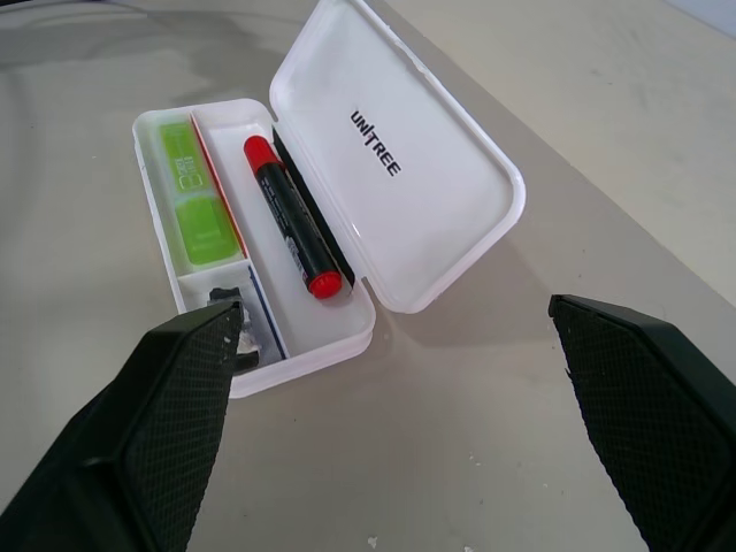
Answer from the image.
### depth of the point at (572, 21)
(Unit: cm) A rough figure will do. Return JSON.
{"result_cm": 50}

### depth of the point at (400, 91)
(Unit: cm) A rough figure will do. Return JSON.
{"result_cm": 22}

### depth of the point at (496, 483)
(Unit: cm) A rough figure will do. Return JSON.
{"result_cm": 19}

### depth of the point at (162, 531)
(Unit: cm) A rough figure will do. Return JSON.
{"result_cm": 6}

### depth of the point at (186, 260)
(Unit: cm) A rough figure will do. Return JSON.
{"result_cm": 25}

